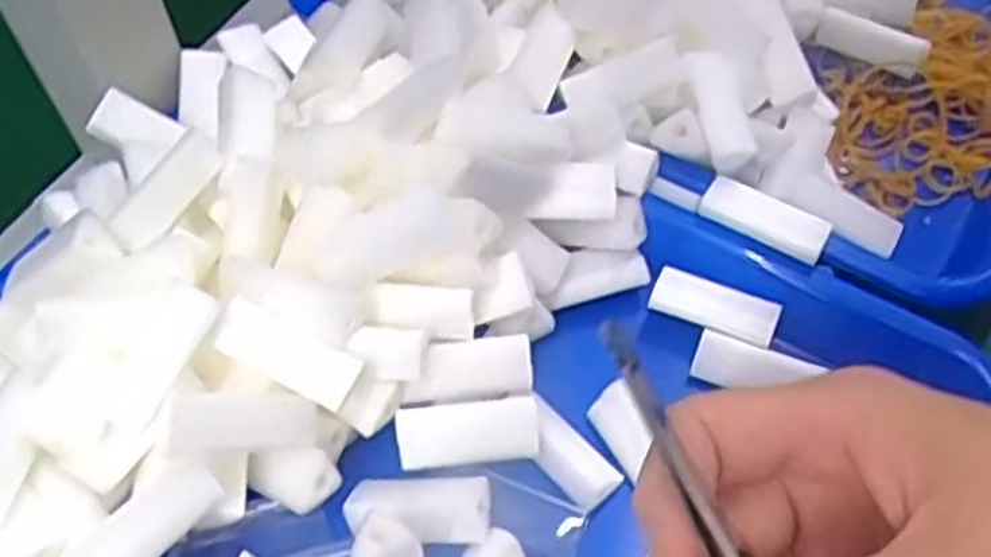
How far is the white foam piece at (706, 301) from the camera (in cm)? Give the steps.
Opposite edges: (653, 285), (776, 328)
Physical size ≈ 4.8 cm
Size in the image = sqrt((776 - 653)^2 + (328 - 285)^2) = 130 px
Focal length ≈ 960 px
Distance from the camera = focal length * physical size / size in the image = 960 * 4.8 / 130 = 35.4 cm
